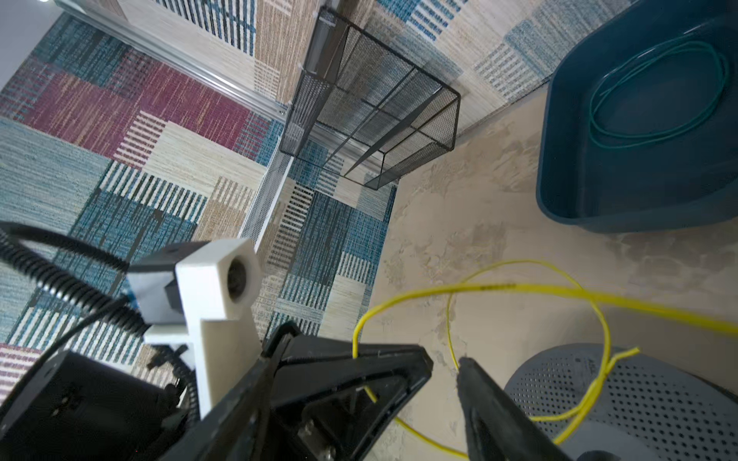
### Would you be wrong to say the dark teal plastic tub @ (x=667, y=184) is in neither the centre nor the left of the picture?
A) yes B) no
B) no

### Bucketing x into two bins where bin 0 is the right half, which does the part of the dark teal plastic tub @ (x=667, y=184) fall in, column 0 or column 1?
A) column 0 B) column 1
A) column 0

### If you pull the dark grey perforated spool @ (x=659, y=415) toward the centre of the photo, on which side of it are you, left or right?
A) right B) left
B) left

